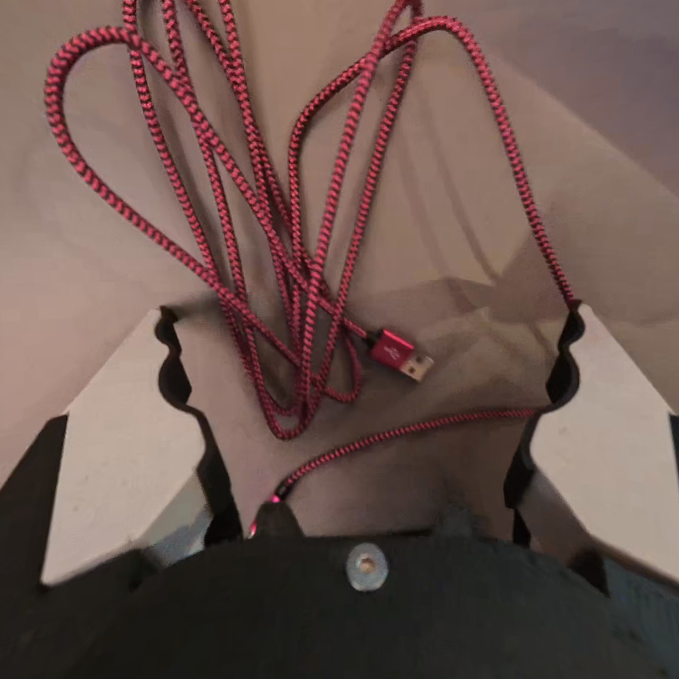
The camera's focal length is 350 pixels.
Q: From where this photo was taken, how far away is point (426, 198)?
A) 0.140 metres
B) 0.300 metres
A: A) 0.140 metres
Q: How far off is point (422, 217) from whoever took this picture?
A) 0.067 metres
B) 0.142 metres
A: B) 0.142 metres
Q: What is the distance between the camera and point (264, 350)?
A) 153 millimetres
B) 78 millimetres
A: A) 153 millimetres
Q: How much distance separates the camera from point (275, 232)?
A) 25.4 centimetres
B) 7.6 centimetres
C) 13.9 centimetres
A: C) 13.9 centimetres
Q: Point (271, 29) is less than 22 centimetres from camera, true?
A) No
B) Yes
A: B) Yes
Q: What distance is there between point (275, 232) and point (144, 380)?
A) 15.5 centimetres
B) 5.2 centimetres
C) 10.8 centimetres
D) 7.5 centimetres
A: D) 7.5 centimetres
